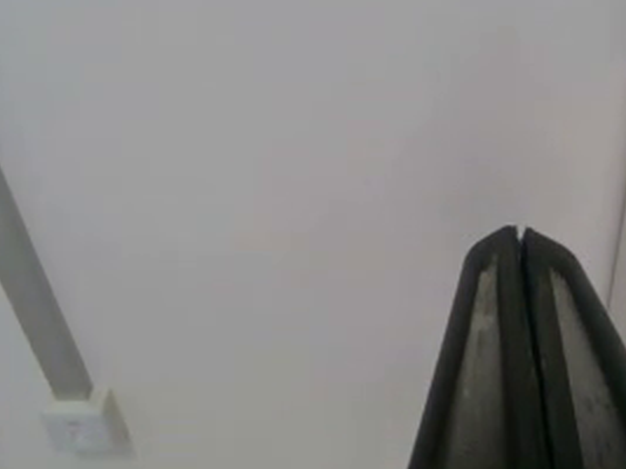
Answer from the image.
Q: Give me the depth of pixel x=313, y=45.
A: Pixel x=313, y=45 sits about 51.6 centimetres away.
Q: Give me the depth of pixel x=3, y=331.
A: Pixel x=3, y=331 sits about 67.5 centimetres away.
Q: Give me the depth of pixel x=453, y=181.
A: Pixel x=453, y=181 sits about 55.9 centimetres away.
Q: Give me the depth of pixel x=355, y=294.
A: Pixel x=355, y=294 sits about 62.4 centimetres away.
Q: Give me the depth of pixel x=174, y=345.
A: Pixel x=174, y=345 sits about 67.2 centimetres away.
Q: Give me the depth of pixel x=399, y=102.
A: Pixel x=399, y=102 sits about 53.0 centimetres away.
